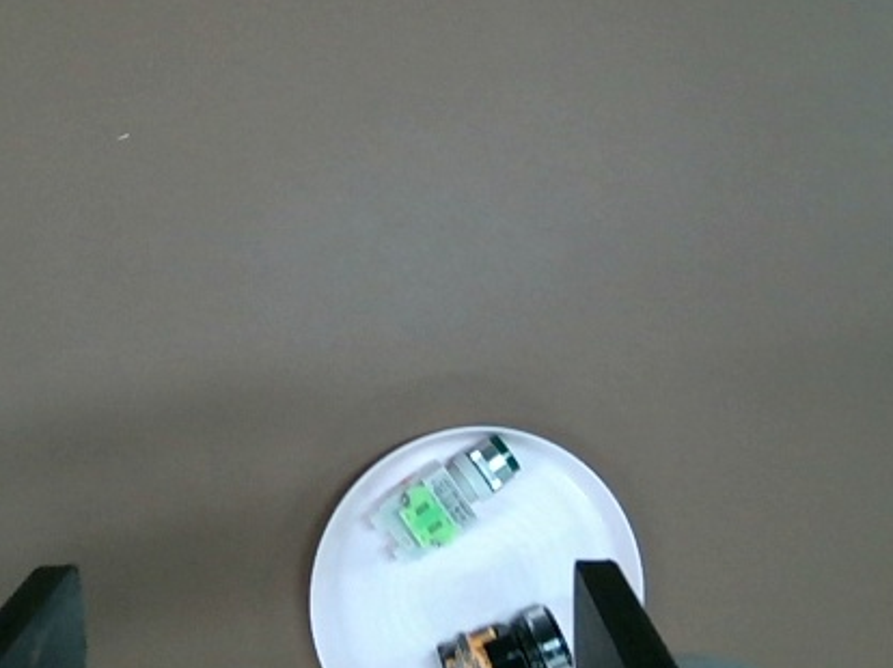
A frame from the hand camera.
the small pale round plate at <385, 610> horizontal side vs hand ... right
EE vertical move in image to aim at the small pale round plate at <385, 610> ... down
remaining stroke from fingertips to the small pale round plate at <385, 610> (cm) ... 28.4
